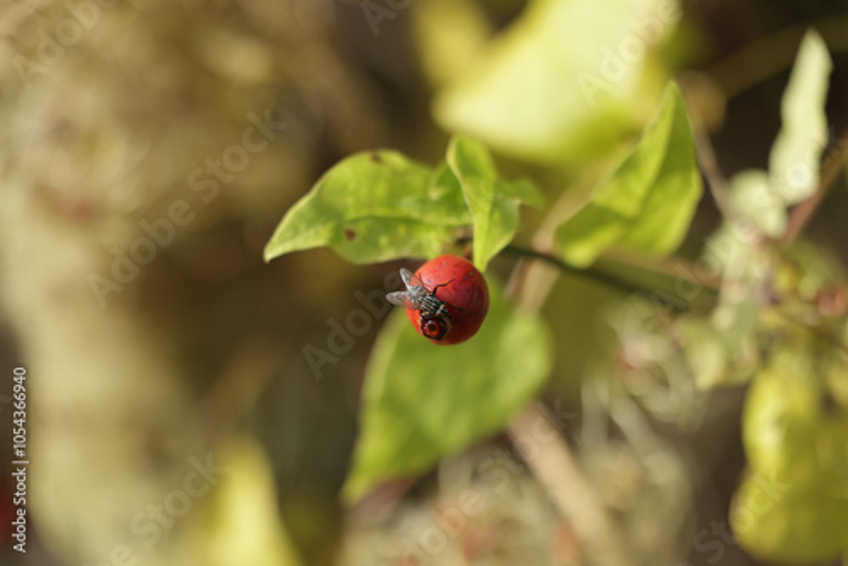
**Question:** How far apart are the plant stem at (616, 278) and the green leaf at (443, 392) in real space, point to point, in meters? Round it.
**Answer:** 0.03 meters

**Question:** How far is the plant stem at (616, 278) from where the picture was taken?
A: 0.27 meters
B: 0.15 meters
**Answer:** B

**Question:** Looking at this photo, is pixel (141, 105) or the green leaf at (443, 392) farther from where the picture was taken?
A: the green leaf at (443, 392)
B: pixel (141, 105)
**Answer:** B

